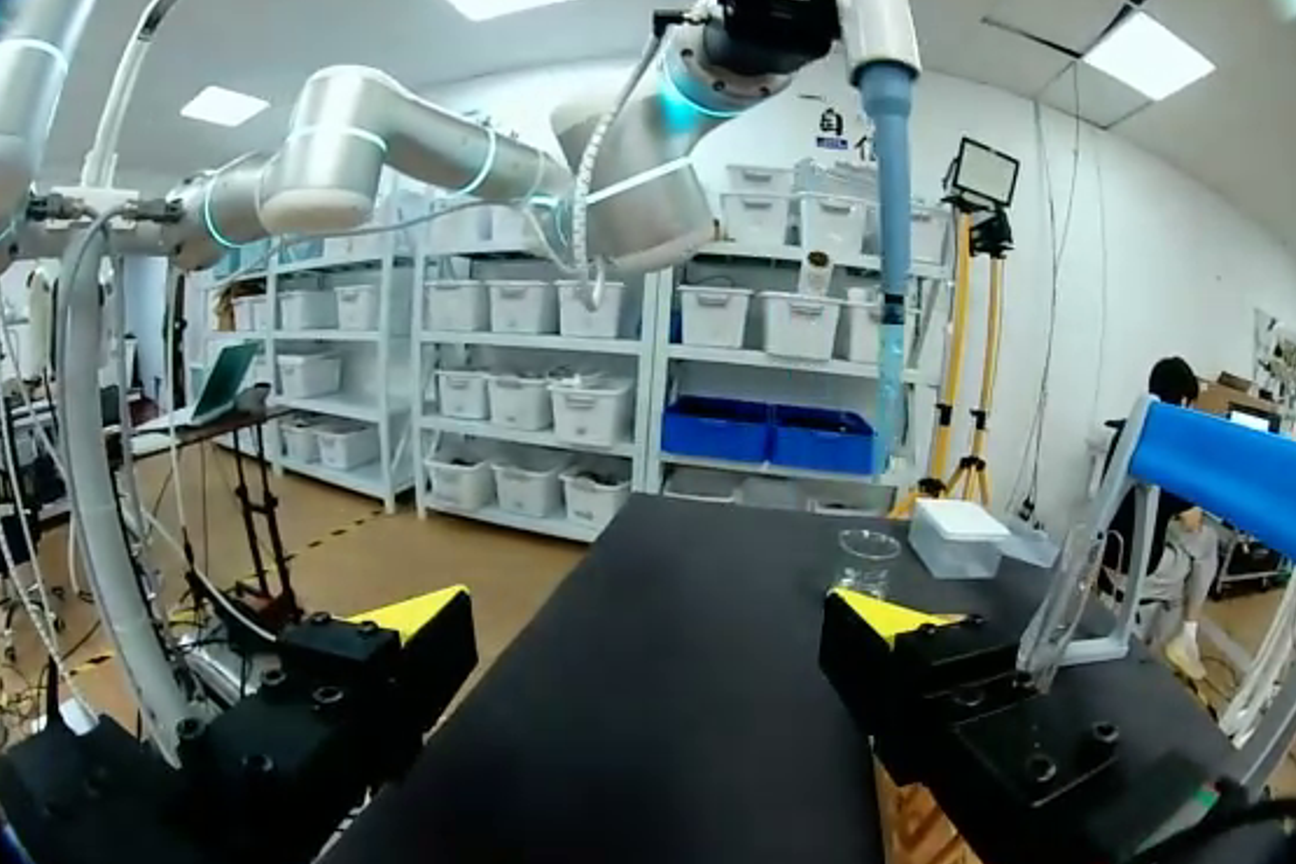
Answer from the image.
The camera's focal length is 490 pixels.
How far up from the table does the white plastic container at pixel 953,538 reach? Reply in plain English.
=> It's 65 millimetres tall.
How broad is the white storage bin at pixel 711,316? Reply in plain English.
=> Approximately 255 millimetres.
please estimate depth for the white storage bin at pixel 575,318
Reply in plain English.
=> Roughly 2007 millimetres from the viewpoint.
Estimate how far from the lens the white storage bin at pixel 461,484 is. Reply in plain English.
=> Estimated at 2200 millimetres.
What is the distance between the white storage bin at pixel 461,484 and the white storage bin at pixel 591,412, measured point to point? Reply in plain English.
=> I get 798 millimetres.
